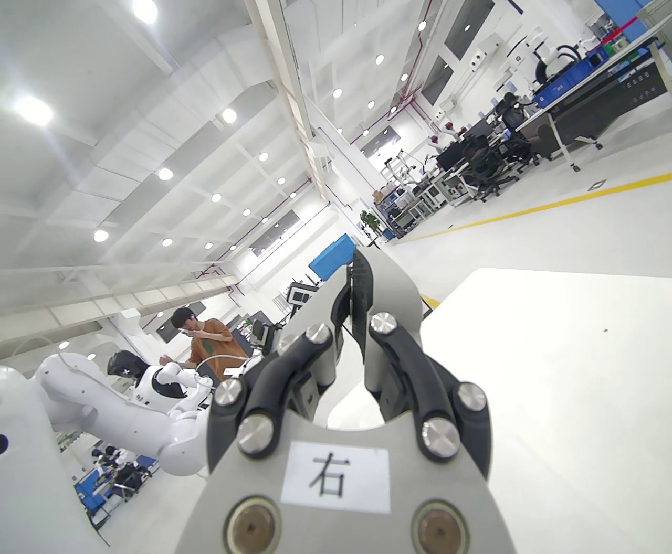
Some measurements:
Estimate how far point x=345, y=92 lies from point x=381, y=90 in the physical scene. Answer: 1315 mm
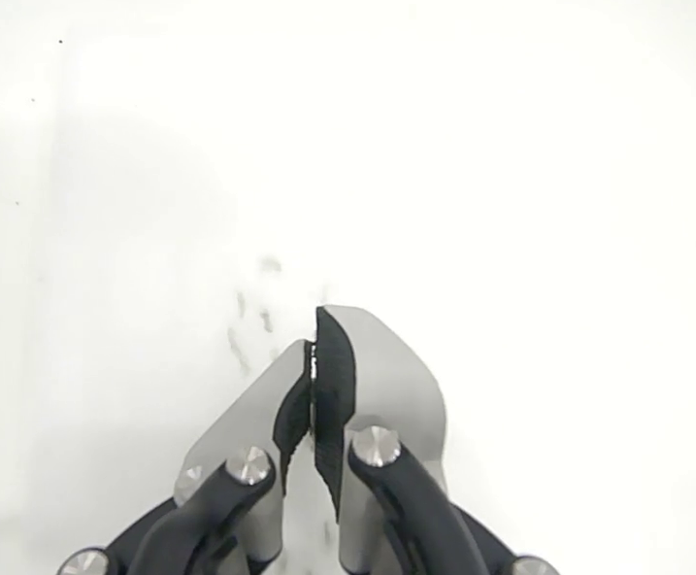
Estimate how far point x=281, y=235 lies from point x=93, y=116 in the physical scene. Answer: 84 mm
